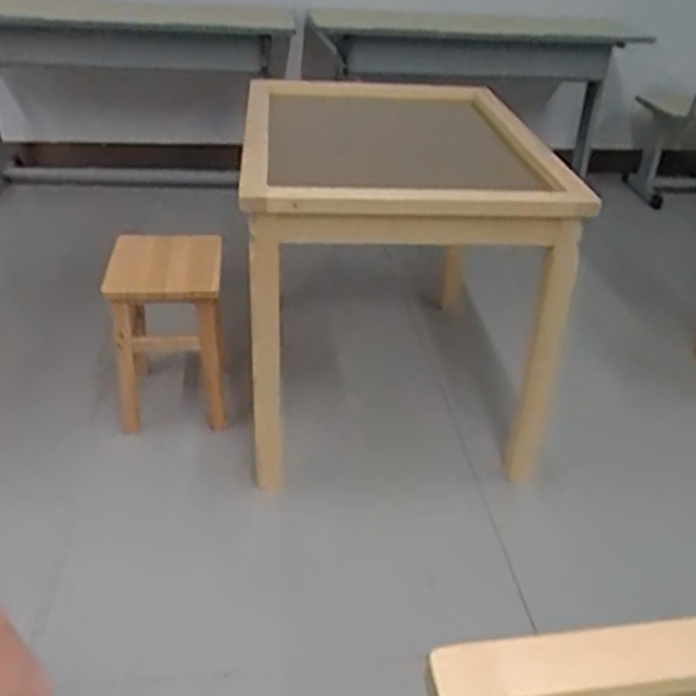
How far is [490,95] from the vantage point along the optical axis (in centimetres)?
177.4

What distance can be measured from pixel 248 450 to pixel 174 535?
0.796 ft

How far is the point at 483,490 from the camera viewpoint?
152.5 centimetres

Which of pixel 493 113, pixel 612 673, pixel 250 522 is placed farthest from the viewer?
pixel 493 113

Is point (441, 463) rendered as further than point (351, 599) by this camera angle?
Yes

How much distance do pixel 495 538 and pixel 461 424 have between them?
34.2cm

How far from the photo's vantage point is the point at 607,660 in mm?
486

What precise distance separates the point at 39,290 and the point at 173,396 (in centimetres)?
81.2

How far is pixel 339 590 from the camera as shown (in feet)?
4.740

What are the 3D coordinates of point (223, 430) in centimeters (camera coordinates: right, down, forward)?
(-26.2, 17.5, 160.4)

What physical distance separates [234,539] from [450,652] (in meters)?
1.111

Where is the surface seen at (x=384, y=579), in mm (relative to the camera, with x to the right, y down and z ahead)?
(69, 435, 1418)

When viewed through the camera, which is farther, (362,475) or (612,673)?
(362,475)

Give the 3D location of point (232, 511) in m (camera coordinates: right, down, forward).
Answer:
(-0.237, 0.335, 1.555)

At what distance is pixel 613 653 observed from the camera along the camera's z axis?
0.488 metres

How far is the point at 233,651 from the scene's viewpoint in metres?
1.464

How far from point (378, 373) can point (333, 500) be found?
1.315ft

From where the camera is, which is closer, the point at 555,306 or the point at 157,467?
the point at 555,306

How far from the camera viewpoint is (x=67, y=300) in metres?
2.237

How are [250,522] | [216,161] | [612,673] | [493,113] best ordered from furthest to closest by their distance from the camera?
[216,161], [493,113], [250,522], [612,673]

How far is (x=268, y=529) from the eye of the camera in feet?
5.083

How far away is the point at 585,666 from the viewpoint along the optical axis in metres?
0.483

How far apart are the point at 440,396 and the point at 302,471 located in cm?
37.3
